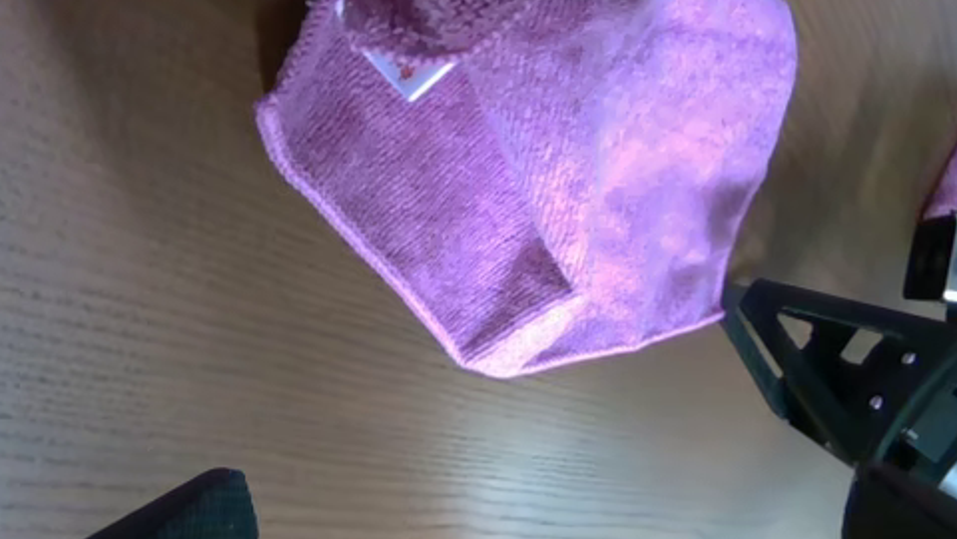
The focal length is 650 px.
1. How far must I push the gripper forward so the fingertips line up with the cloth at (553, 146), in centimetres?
9.9 centimetres
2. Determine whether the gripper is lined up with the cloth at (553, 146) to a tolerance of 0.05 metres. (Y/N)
Y
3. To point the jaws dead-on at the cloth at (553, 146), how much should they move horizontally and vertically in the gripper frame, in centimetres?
0.5 centimetres to the right, 2.5 centimetres up
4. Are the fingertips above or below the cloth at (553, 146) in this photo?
below
